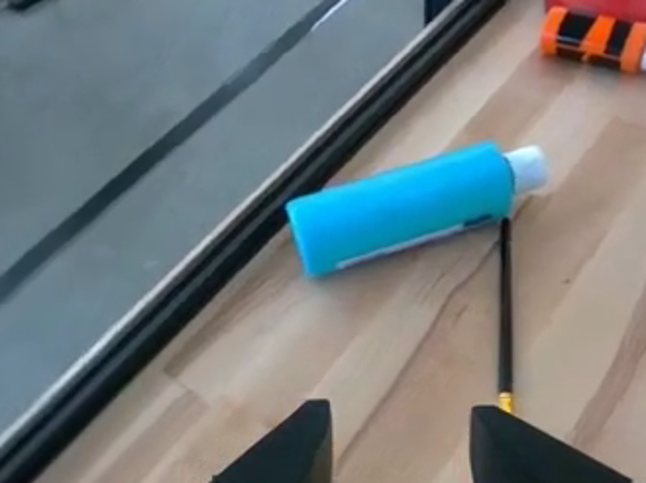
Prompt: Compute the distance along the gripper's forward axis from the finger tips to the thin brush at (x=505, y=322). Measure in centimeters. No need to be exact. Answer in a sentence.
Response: Measured along the approach axis, the fingertips are short of the thin brush at (x=505, y=322) by 25 centimetres.

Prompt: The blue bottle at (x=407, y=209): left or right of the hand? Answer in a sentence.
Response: Measured against the claw, the blue bottle at (x=407, y=209) lies right.

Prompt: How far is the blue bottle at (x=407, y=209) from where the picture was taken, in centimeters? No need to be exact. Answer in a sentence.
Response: The scene depth at the blue bottle at (x=407, y=209) is 38 centimetres.

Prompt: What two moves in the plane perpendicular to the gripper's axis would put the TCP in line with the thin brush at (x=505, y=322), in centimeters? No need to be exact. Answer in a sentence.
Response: Move the gripper 8 centimetres to the right and 7 centimetres down.

